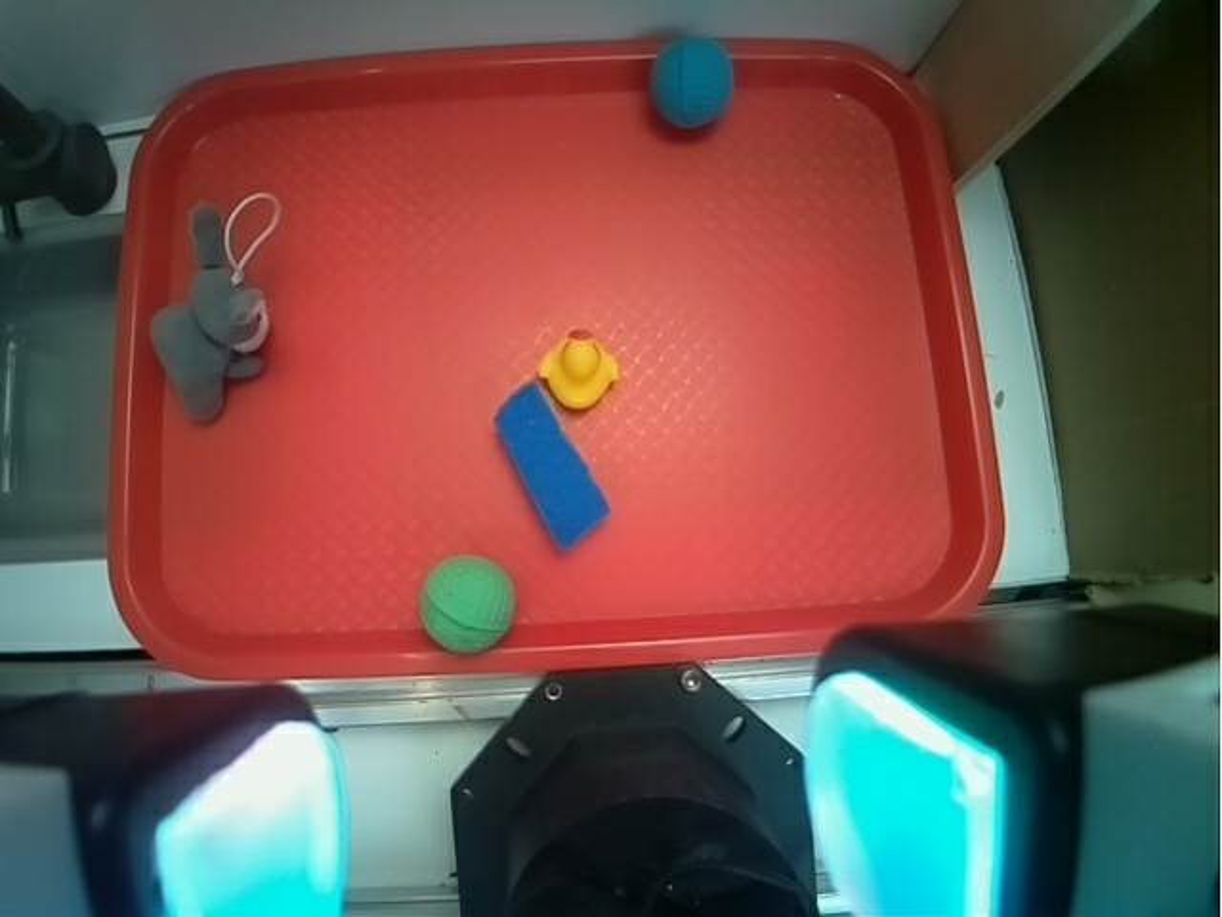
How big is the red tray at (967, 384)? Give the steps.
Real size ≈ 41.2 cm
Edge pixels: (115, 383), (976, 332)
Apparent size = √((976 - 115)² + (383 - 332)²) = 863 px
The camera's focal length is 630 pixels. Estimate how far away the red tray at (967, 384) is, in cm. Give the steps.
Depth = focal length · real size / apparent size = 630 · 41.2 / 863 = 30.1 cm
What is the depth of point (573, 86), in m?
0.315
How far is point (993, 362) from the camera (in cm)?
31.6
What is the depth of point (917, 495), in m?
0.303
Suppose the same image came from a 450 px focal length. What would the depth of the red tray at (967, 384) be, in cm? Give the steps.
Depth = focal length · real size / apparent size = 450 · 41.2 / 863 = 21.5 cm
